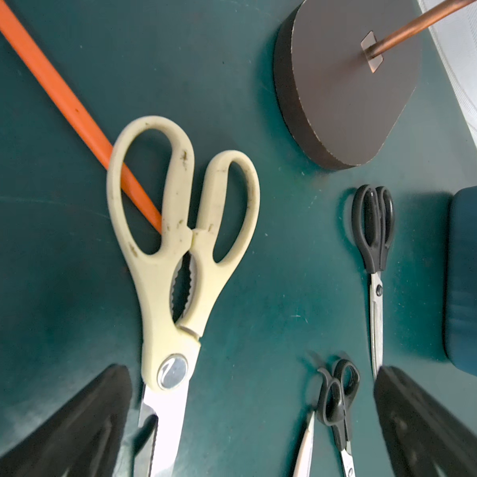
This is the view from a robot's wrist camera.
Along the approach vector, what's the offset from the TCP to the cream-handled shears near 181,247? 4.8 centimetres.
Right or left: which way to slide the gripper toward the orange rod near 61,90? Left.
Forward distance along the tool axis, fingertips to the orange rod near 61,90? 5.8 centimetres.
How far left or right of the fingertips is the cream-handled shears near 181,247? Left: 3.4 centimetres.
Figure out if the end effector must move up or down in its own image frame to point at the cream-handled shears near 181,247. Up.
